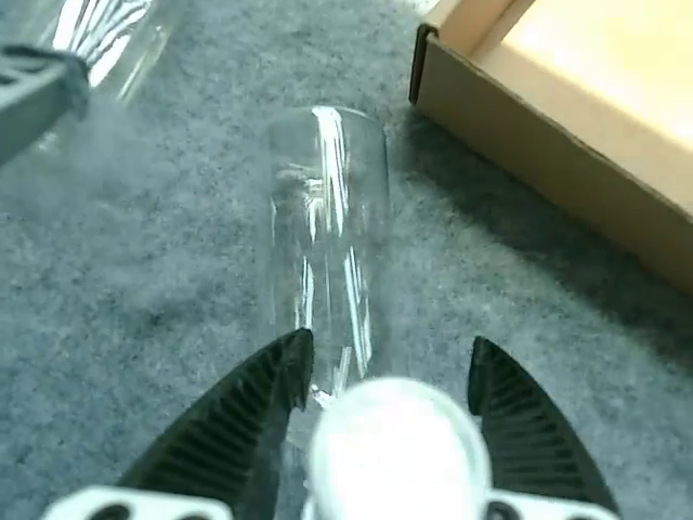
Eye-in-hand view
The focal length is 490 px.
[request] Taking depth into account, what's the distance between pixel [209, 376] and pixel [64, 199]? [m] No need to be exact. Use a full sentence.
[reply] The straight-line distance between pixel [209, 376] and pixel [64, 199] is 0.08 m.
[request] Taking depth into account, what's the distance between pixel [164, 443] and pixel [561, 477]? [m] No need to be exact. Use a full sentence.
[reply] The straight-line distance between pixel [164, 443] and pixel [561, 477] is 0.07 m.
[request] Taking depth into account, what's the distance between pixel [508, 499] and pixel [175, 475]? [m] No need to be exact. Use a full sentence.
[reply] The straight-line distance between pixel [508, 499] and pixel [175, 475] is 0.05 m.
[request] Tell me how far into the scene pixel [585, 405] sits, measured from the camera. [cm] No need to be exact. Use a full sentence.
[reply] Along the camera's viewing axis, pixel [585, 405] is 15 cm out.
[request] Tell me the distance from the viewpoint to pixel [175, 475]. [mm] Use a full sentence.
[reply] The distance from the camera to pixel [175, 475] is 78 mm.
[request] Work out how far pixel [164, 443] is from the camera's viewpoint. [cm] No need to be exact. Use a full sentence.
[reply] In camera coordinates, pixel [164, 443] has a depth of 8 cm.
